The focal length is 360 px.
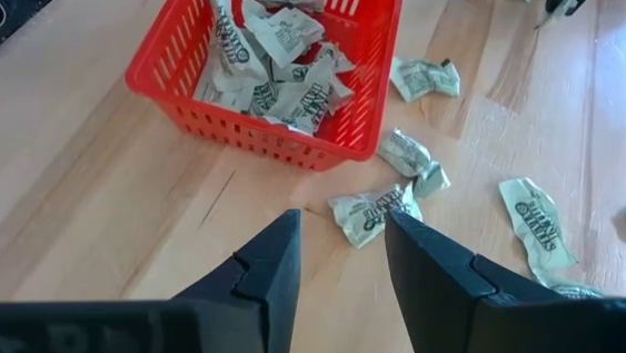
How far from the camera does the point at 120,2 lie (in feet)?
0.759

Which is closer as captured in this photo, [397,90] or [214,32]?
[214,32]

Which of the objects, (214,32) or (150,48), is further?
(214,32)

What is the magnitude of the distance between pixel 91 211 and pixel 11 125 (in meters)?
0.065

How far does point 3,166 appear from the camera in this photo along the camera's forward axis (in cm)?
18.2

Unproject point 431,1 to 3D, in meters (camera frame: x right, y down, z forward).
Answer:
(0.098, -0.144, 0.294)

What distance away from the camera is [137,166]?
195 mm

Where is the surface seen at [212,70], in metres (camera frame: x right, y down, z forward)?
(-0.060, -0.063, 0.215)

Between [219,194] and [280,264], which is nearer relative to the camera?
[280,264]

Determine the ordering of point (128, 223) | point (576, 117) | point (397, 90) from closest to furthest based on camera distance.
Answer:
1. point (128, 223)
2. point (397, 90)
3. point (576, 117)

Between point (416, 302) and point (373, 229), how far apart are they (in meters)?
0.119

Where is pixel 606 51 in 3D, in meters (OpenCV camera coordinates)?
(0.263, -0.111, 0.316)

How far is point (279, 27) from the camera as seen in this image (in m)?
0.218

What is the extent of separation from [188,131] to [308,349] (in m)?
0.131

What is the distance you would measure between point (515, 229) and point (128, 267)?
22.3cm

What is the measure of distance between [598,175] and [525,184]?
72mm

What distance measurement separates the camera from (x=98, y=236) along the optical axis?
179mm

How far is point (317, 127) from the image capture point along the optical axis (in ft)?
0.684

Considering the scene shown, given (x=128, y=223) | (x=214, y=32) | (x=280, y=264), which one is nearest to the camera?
(x=280, y=264)

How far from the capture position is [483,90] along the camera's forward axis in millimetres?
268

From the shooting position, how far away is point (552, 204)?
0.763 feet

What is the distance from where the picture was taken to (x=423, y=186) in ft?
0.717

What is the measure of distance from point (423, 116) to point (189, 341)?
0.776 feet
